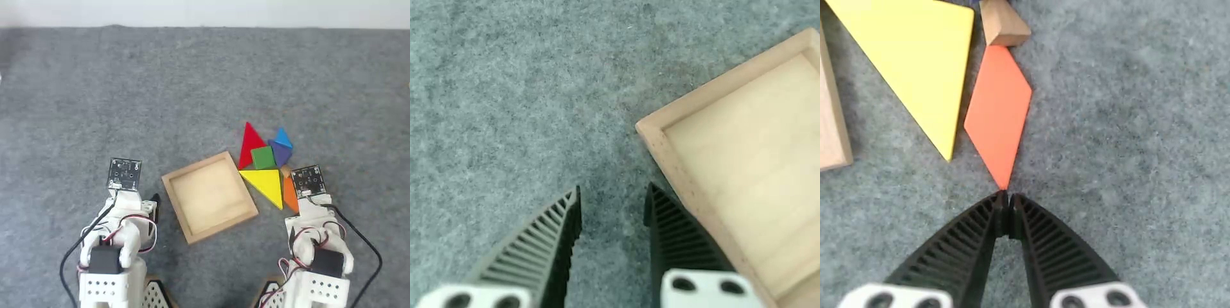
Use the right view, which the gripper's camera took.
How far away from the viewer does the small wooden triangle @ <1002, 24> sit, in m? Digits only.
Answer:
0.120
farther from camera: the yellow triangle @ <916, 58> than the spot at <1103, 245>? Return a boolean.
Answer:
false
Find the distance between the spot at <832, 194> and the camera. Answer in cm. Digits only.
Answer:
12.1
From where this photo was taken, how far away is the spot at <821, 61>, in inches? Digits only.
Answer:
4.7
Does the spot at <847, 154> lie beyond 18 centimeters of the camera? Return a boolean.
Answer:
false
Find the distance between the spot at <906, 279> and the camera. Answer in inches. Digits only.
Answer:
3.1
